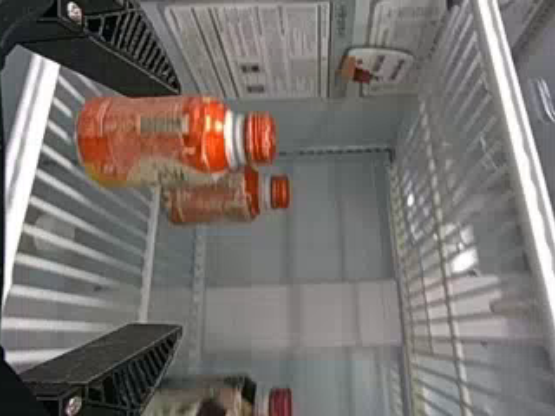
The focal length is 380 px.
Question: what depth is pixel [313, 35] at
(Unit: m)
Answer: 0.34

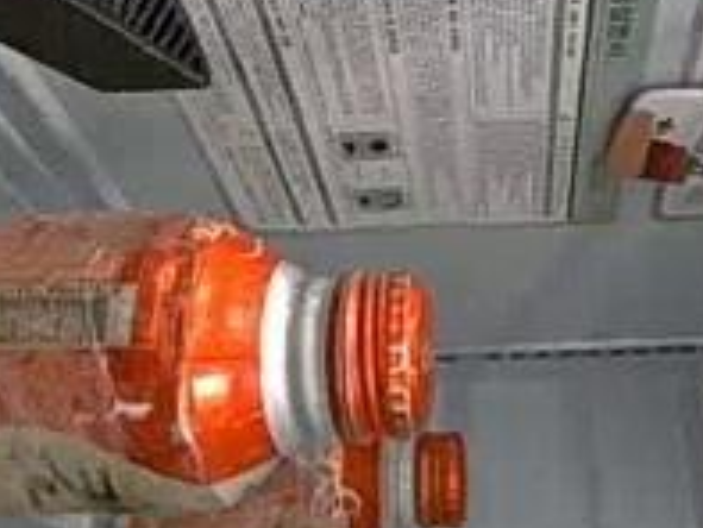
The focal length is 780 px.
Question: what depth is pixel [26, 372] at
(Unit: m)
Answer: 0.15

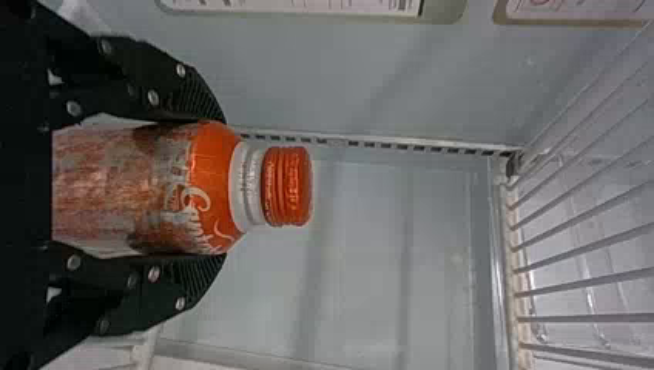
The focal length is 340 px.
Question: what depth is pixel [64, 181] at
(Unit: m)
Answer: 0.13

